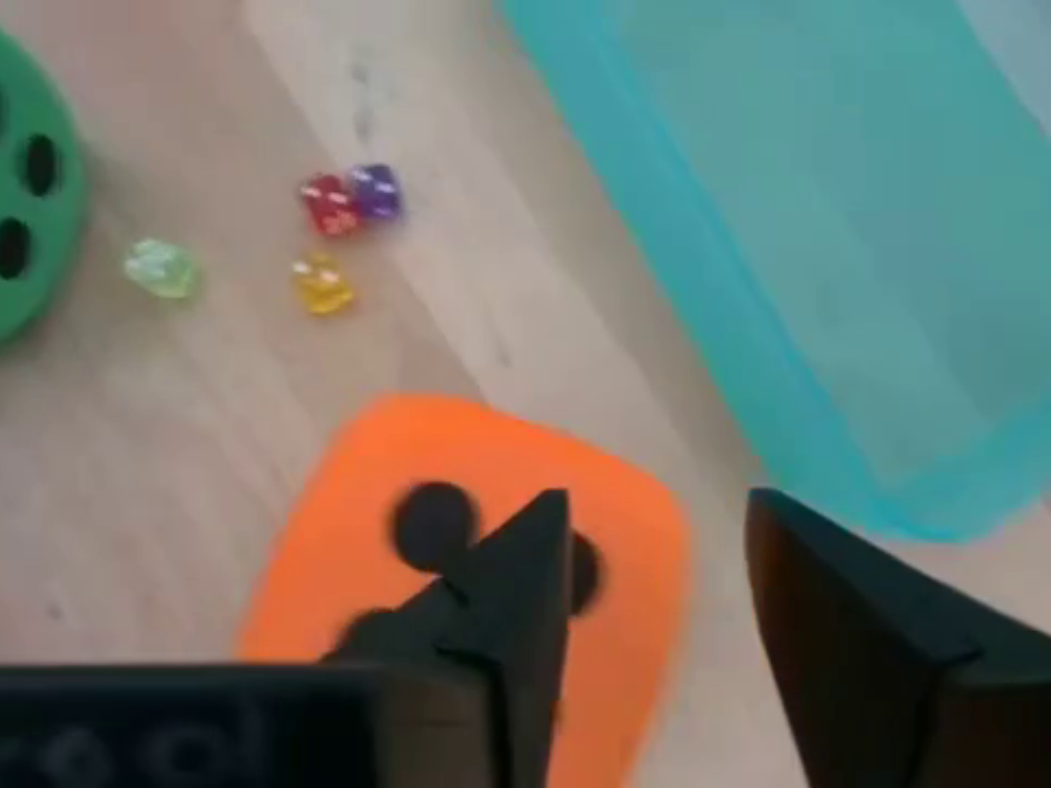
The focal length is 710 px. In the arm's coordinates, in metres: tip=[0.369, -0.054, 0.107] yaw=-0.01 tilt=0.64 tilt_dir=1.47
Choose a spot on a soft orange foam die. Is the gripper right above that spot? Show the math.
Soft orange foam die: pixel (509, 465)
Spot straight below the gripper: (628, 536)
Offset right in the picture ≈ -0.024 m
Offset up in the picture ≈ 0.014 m
Picture right, in the arm's axes = (cos(yaw), sin(yaw)) = (cos(-0.01), sin(-0.01)) = (1.000, -0.010)
Picture up, in the arm's axes = (-sin(yaw), cos(yaw)) = (0.010, 1.000)
Move = offset right × picture right + offset up × picture up = -0.024 × (1.000, -0.010) + 0.014 × (0.010, 1.000) = (-0.024, 0.014) m
Goal = tip + move = (0.369, -0.054) + (-0.024, 0.014) = (0.345, -0.040) m
Length of the move = √((-0.024)² + 0.014²) = 0.028 m
Lined up (within 0.02 m)? 0.028 ≥ 0.02, so no
